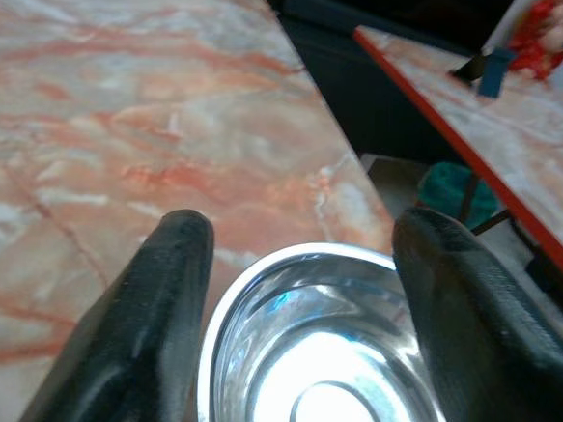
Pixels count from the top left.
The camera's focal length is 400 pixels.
pixel (161, 193) distance from lens: 0.250m
pixel (78, 287)/pixel (425, 314) farther from lens: pixel (78, 287)
pixel (101, 144) vs pixel (98, 42) nearer camera: pixel (101, 144)
distance from camera to pixel (112, 117): 0.293m
